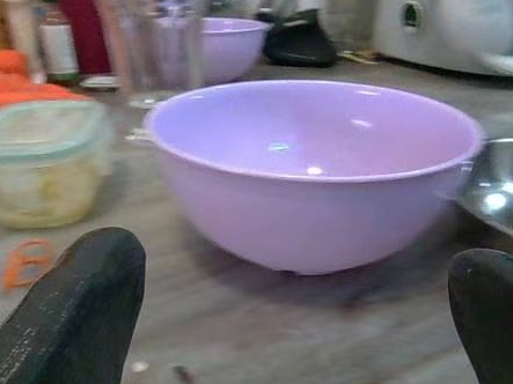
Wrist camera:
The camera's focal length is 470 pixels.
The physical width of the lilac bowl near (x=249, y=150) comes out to 11 centimetres.
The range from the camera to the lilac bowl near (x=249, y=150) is 25 centimetres.
